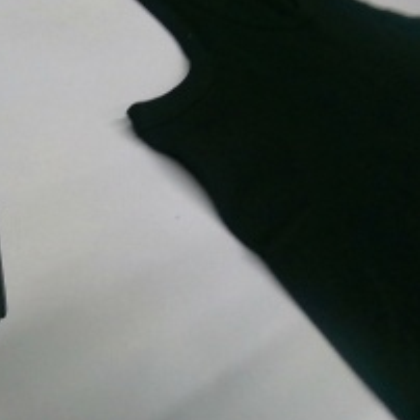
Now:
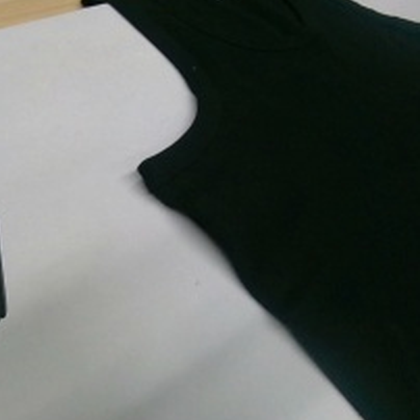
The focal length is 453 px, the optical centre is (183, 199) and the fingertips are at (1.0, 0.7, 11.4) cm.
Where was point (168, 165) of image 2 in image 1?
[158, 112]
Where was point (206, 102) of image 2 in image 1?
[199, 64]
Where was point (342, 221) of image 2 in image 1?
[325, 175]
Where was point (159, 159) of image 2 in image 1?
[149, 105]
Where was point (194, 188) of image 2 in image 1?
[181, 136]
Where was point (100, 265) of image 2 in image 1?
[84, 192]
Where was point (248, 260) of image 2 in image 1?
[230, 202]
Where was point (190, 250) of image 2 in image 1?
[173, 187]
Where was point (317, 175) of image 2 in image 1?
[303, 134]
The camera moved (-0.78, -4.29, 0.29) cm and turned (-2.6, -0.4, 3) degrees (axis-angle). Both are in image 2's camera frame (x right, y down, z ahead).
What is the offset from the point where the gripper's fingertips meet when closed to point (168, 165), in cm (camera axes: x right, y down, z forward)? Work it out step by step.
Same point in image 1: (158, 112)
Lens distortion: small
With the camera's turn undone = (158, 112) rotated by (2.6, 0.4, -3) degrees = (156, 92)
Parallax in y = 92 - 165 = -73 px
Pixels from centre = 92 - 199 = -107 px
Depth = (focal length × move down - pixels from centre × move ahead) / parallax = (453 × (-4.29) - (-107) × 0.29) / (-73) = (-1943.37 - (-31.03)) / (-73) = -1912.34 / (-73) = 26.2 cm
Right of the camera = (x - centre x) × depth / focal length = (168 - 183) × 26.2 / 453 = -0.9 cm
Down from the camera = (y - centre y) × depth / focal length = (165 - 199) × 26.2 / 453 = -2.0 cm
Offset = (right, down, depth) - fingertips = (-0.9, -2.0, 26.2) - (1.0, 0.7, 11.4) = (-1.9, -2.7, 14.8) cm
Would the fingertips close on that exact spot? no
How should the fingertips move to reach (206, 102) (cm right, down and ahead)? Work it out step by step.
Same point in image 1: (199, 64)
Lens distortion: small
With the camera's turn undone = (199, 64) rotated by (2.6, 0.4, -3) degrees = (195, 41)
Parallax in y = 41 - 102 = -61 px
Pixels from centre = 41 - 199 = -158 px
Depth = (focal length × move down - pixels from centre × move ahead) / parallax = (453 × (-4.29) - (-158) × 0.29) / (-61) = (-1943.37 - (-45.82)) / (-61) = -1897.55 / (-61) = 31.1 cm
Right of the camera = (x - centre x) × depth / focal length = (206 - 183) × 31.1 / 453 = 1.6 cm
Down from the camera = (y - centre y) × depth / focal length = (102 - 199) × 31.1 / 453 = -6.7 cm
Offset = (right, down, depth) - fingertips = (1.6, -6.7, 31.1) - (1.0, 0.7, 11.4) = (0.6, -7.4, 19.7) cm
Would the fingertips close on that exact spot? no
